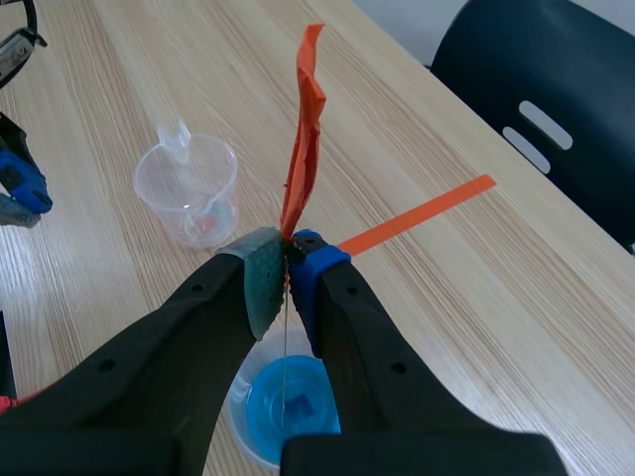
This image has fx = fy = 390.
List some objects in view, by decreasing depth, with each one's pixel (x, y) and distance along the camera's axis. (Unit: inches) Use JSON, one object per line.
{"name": "black plastic chair", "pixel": [560, 57], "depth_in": 21.3}
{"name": "orange strip", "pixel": [356, 245], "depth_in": 16.5}
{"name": "clear plastic cup", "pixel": [188, 179], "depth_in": 15.9}
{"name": "clear plastic cup", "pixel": [253, 412], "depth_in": 11.9}

